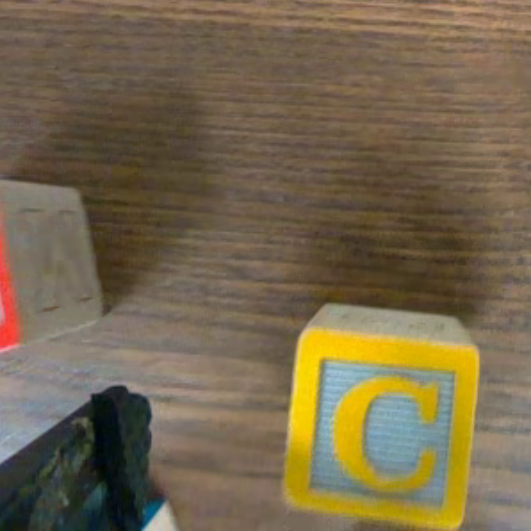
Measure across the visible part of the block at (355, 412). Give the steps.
True span ≈ 3.0 cm
Endpoints: (290, 405), (473, 425)
Apparent span = √((473 - 290)² + (425 - 405)²) = 184 px
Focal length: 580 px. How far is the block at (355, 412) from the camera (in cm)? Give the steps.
Distance from the camera = focal length · true span / apparent span = 580 · 3.0 / 184 = 9.5 cm
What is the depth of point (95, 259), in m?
0.135
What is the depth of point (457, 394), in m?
0.093
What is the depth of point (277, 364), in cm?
13.0
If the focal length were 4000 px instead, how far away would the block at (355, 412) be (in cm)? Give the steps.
Distance from the camera = focal length · true span / apparent span = 4000 · 3.0 / 184 = 65.2 cm
